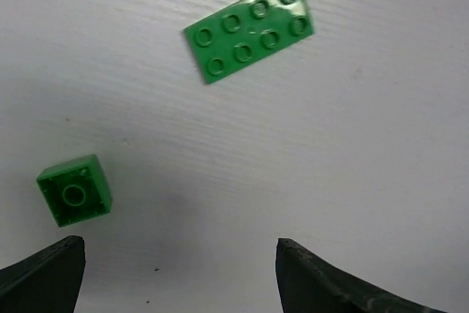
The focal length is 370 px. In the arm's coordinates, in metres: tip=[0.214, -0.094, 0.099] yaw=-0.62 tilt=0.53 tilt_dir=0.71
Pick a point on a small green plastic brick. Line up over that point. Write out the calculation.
Small green plastic brick: at (270, 20)
Going straight down, the gripper lands at: (164, 180)
Error right in the image ≈ 0.057 m
Error up in the image ≈ 0.090 m
Image right, in the arm's axes = (cos(yaw), sin(yaw)) = (cos(-0.62), sin(-0.62)) = (0.814, -0.581)
Image up, in the arm's axes = (-sin(yaw), cos(yaw)) = (0.581, 0.814)
Move = error right · image right + error up · image up = 0.057 · (0.814, -0.581) + 0.090 · (0.581, 0.814) = (0.099, 0.040) m
Target = tip + move = (0.214, -0.094) + (0.099, 0.040) = (0.313, -0.054) m
Length of the move = √(0.099² + 0.040²) = 0.107 m
Lined up to begin with (within 0.02 m)? 0.107 ≥ 0.02, so no
